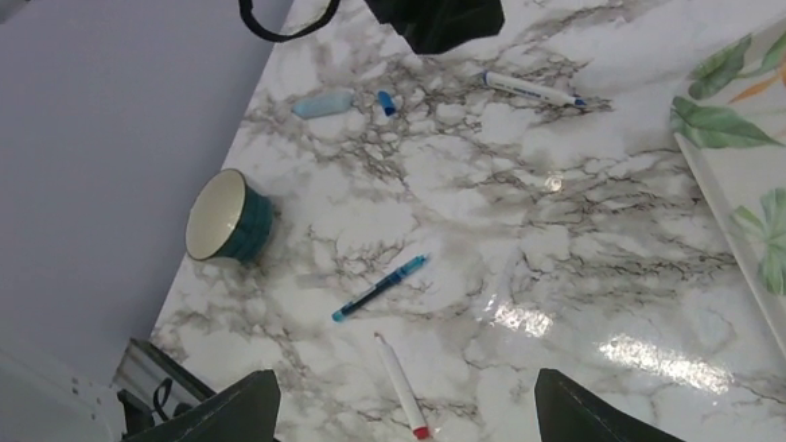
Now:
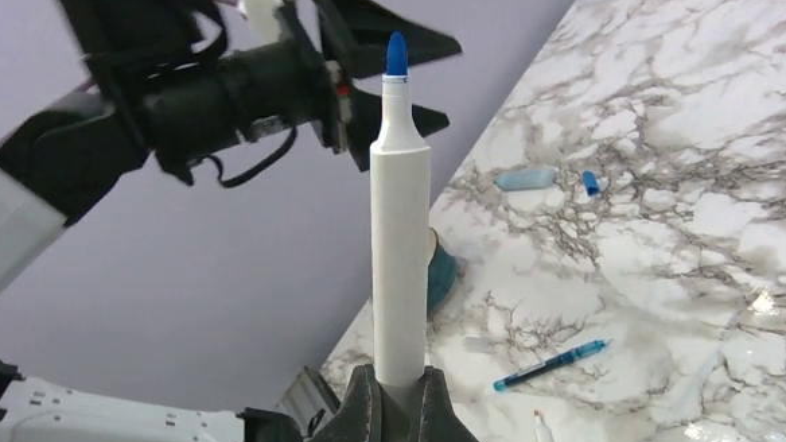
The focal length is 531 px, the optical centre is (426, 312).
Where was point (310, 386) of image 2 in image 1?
[143, 358]
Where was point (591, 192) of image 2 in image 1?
[388, 112]
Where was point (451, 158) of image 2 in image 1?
[241, 88]
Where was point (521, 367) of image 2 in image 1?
[355, 294]
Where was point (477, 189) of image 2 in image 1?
[275, 120]
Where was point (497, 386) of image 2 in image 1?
[335, 317]
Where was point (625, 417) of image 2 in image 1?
[452, 320]
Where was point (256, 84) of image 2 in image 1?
moved
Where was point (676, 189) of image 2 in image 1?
[463, 102]
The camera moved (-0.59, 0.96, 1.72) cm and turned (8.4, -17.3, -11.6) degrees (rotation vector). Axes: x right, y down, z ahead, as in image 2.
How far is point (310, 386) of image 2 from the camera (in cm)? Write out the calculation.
Match in image 1: (143, 358)
Lens distortion: small
With the camera's turn undone = (143, 358) rotated by (-8.4, 17.3, 11.6) degrees = (311, 391)
Shift in y = 391 − 386 = 5 px, too small to triangulate
Depth ≈ 79.2 cm
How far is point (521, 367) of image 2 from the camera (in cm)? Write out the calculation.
Match in image 1: (355, 294)
Lens distortion: small
With the camera's turn undone = (355, 294) rotated by (-8.4, 17.3, 11.6) degrees = (513, 375)
Shift in x = 513 − 521 = -8 px, too small to triangulate
Depth ≈ 50.5 cm
